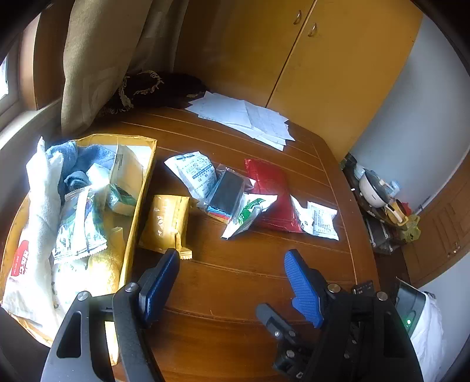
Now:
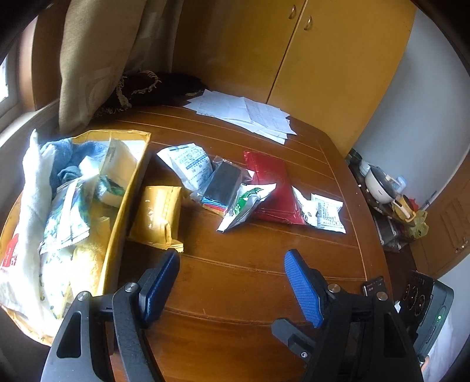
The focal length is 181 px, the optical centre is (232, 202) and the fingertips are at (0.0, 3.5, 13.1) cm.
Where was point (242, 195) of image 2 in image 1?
[246, 205]
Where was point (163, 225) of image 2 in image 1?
[173, 234]
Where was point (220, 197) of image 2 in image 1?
[225, 206]
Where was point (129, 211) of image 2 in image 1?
[139, 220]
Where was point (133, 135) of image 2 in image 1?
[139, 140]
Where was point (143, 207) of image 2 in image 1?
[153, 216]
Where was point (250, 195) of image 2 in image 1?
[254, 207]
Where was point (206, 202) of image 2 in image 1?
[212, 210]
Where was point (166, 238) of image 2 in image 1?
[175, 246]
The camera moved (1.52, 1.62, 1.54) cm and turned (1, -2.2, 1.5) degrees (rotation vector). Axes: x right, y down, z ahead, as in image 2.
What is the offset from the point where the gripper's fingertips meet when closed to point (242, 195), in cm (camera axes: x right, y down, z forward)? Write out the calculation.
In image 1: (246, 205)
Lens distortion: small
With the camera's turn undone = (246, 205) rotated by (-1, 2.2, -1.5) degrees = (253, 208)
Parallax in y = 208 − 195 = 13 px
Pixels from centre = 208 − 202 = 6 px
Depth = (focal length × move down − pixels from centre × move ahead) ÷ parallax = (181 × 1.62 − 6 × 1.54) ÷ 13 = (293.22 − 9.24) ÷ 13 = 283.98 ÷ 13 = 21.8 cm
Right of the camera = (x − centre x) × depth ÷ focal length = (242 − 232) × 21.8 ÷ 181 = 1.2 cm
Down from the camera = (y − centre y) × depth ÷ focal length = (195 − 202) × 21.8 ÷ 181 = -0.8 cm
Offset = (right, down, depth) − fingertips = (1.2, -0.8, 21.8) − (0.0, 3.5, 13.1) = (1.2, -4.3, 8.7) cm
Between the fingers? no
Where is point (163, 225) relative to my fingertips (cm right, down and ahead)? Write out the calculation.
In image 1: (173, 234)
Lens distortion: too large to triangulate
Depth ≈ 17.7 cm
Right of the camera ≈ -7.1 cm
Down from the camera ≈ 2.3 cm
Offset = (right, down, depth) − fingertips = (-7.1, 2.3, 17.7) − (0.0, 3.5, 13.1) = (-7.1, -1.2, 4.6) cm
Between the fingers? no
